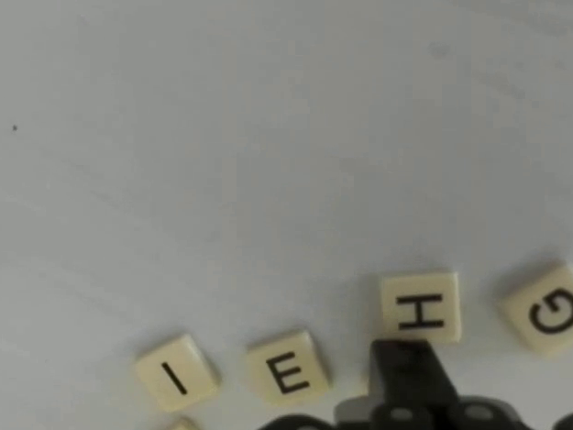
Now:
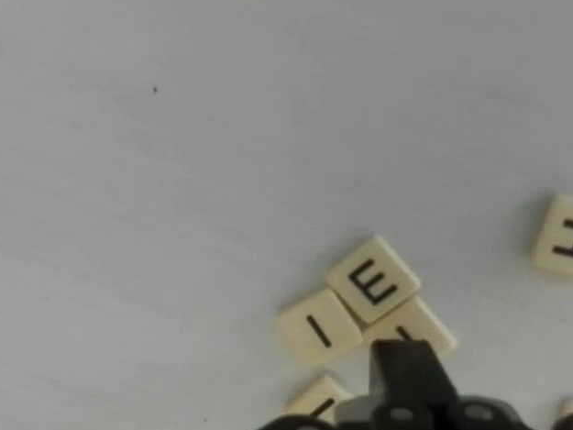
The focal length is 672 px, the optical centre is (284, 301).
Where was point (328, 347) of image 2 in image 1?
[184, 394]
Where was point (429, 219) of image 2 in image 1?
[281, 279]
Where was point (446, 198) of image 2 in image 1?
[297, 260]
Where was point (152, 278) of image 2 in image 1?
[12, 314]
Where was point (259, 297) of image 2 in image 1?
[118, 341]
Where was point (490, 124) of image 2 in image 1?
[338, 193]
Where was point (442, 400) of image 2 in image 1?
on the gripper
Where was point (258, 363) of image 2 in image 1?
[116, 405]
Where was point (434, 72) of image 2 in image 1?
[284, 139]
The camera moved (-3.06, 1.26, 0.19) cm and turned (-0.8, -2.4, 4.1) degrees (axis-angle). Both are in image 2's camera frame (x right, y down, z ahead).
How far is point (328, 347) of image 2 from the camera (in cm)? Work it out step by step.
In image 1: (184, 394)
Lens distortion: small
With the camera's turn undone = (184, 394) rotated by (0.8, 2.4, -4.1) degrees = (219, 390)
Parallax in x = 219 - 328 = -109 px
Pixels from centre = 219 - 284 = -65 px
Depth = (focal length * move right - pixels from centre * move ahead) / parallax = (672 * (-3.06) - (-65) * 0.19) / (-109) = (-2056.32 - (-12.35)) / (-109) = -2043.97 / (-109) = 18.8 cm
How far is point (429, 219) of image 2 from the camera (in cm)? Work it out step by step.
In image 1: (281, 279)
Lens distortion: small
With the camera's turn undone = (281, 279) rotated by (0.8, 2.4, -4.1) degrees = (307, 269)
Parallax in x = 307 - 429 = -122 px
Pixels from centre = 307 - 284 = 23 px
Depth = (focal length * move right - pixels from centre * move ahead) / parallax = (672 * (-3.06) - 23 * 0.19) / (-122) = (-2056.32 - 4.37) / (-122) = -2060.69 / (-122) = 16.9 cm
